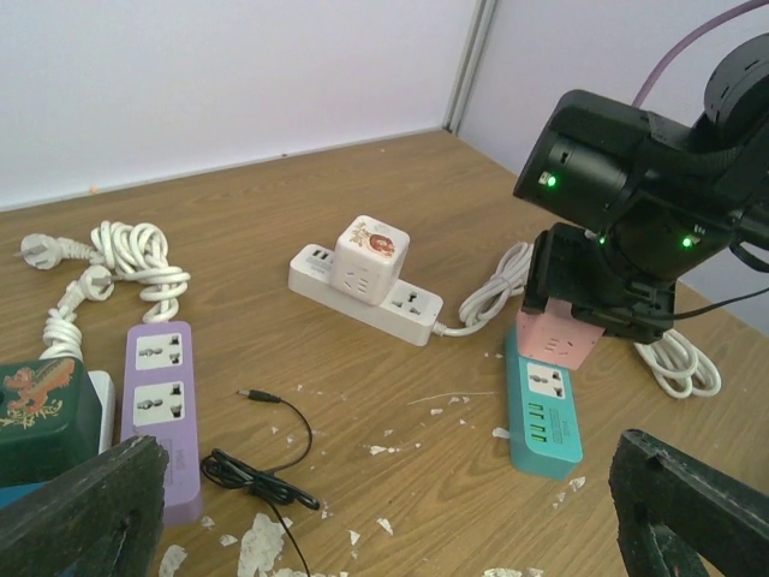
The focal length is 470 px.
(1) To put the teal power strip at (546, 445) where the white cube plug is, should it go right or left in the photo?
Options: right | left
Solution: left
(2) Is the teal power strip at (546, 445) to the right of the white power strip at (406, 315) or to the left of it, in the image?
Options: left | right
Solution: right
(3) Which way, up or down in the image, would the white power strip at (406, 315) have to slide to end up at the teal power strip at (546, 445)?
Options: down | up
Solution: down
